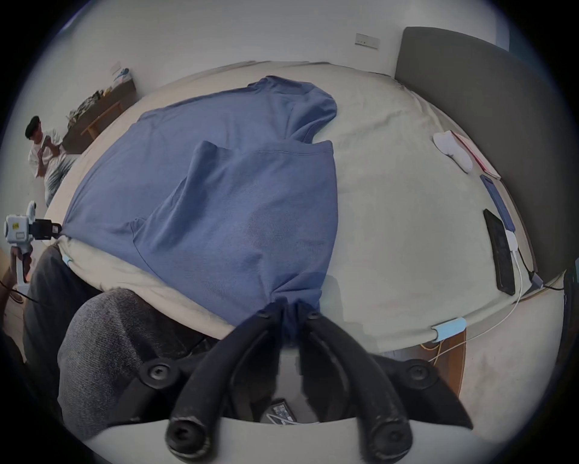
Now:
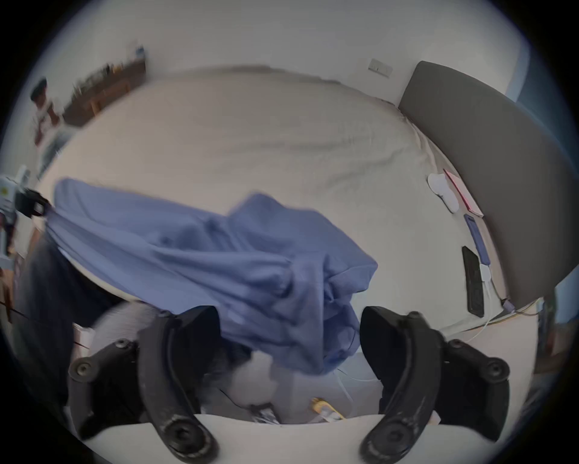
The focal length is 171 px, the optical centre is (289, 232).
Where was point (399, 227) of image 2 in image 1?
[403, 190]
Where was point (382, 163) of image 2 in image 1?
[376, 125]
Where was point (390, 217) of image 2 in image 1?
[390, 179]
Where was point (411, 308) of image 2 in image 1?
[432, 290]
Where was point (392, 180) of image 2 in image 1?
[389, 141]
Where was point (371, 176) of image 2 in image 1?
[363, 138]
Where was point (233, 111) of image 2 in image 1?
[211, 105]
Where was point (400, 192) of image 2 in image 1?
[401, 152]
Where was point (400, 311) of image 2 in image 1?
[413, 296]
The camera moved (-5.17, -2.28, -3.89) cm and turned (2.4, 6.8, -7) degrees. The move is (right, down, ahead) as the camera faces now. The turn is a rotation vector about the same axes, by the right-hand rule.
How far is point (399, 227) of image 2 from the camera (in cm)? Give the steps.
Match in image 1: (403, 190)
Lens distortion: too large to triangulate
Depth ≈ 25.3 cm
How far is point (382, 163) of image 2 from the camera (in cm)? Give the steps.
Match in image 1: (376, 125)
Lens distortion: too large to triangulate
Depth ≈ 34.3 cm
